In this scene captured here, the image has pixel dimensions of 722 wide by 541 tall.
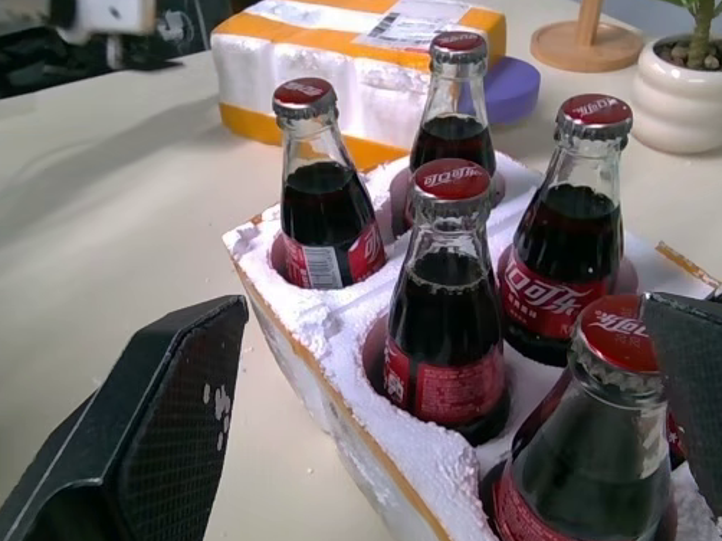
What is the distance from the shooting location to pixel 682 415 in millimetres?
88

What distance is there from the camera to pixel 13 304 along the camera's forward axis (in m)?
0.423

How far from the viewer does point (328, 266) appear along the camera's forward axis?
0.892 feet

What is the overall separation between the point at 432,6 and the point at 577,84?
0.648ft

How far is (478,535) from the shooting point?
0.180 meters

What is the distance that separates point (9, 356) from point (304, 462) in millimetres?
231

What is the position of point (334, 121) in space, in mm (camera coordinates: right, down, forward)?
(-12, -67, 256)

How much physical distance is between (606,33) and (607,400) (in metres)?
0.683

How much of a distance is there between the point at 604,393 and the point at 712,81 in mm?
441

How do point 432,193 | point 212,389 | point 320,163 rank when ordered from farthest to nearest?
point 320,163 → point 432,193 → point 212,389

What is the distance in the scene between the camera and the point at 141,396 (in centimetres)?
6.5

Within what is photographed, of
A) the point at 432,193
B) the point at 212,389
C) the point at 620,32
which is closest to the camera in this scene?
the point at 212,389

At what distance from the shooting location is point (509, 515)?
179mm

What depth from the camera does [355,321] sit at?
26.0 cm

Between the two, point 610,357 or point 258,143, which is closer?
point 610,357

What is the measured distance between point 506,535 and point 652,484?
51 mm

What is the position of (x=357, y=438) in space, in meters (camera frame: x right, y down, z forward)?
(-0.002, 0.069, 0.231)

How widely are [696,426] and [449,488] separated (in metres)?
0.122

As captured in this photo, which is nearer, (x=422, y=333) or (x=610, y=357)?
(x=610, y=357)

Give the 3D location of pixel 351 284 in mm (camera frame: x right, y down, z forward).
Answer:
(-5, 7, 279)

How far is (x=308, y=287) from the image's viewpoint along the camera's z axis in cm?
27.9

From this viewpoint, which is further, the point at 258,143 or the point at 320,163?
the point at 258,143

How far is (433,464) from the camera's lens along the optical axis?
20.0 cm
